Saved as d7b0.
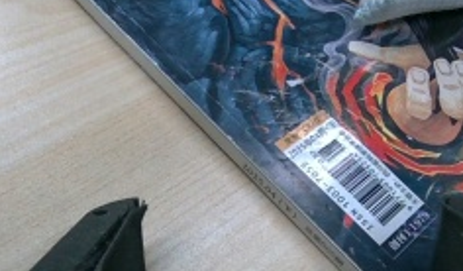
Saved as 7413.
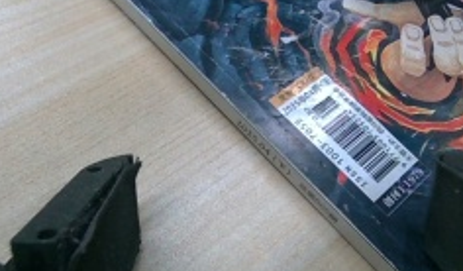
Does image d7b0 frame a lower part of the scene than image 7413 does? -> no
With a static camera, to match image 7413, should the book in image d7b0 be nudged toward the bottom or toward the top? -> toward the top
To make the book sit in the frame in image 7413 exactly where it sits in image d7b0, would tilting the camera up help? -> yes
